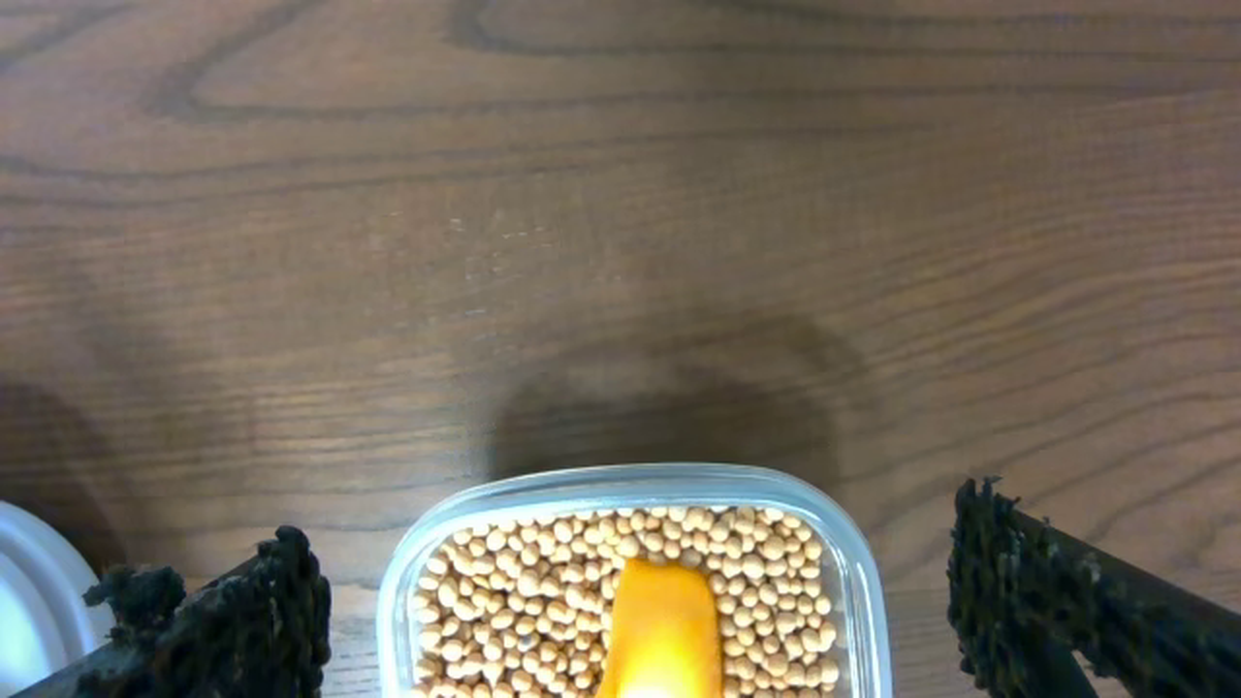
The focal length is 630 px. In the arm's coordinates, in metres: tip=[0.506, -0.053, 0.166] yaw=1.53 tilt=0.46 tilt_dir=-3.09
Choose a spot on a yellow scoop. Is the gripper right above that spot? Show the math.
Yellow scoop: at (666, 633)
Spot straight below the gripper: (632, 463)
Offset right in the image ≈ 0.011 m
Offset up in the image ≈ -0.050 m
Image right, in the arm's axes = (cos(yaw), sin(yaw)) = (cos(1.53), sin(1.53)) = (0.041, 0.999)
Image up, in the arm's axes = (-sin(yaw), cos(yaw)) = (-0.999, 0.041)
Move = offset right × image right + offset up × image up = 0.011 × (0.041, 0.999) + (-0.050) × (-0.999, 0.041) = (0.050, 0.009) m
Goal = tip + move = (0.506, -0.053) + (0.050, 0.009) = (0.556, -0.044) m
Distance to move = √(0.050² + 0.009²) = 0.051 m
Lined up (within 0.02 m)? 0.051 ≥ 0.02, so no
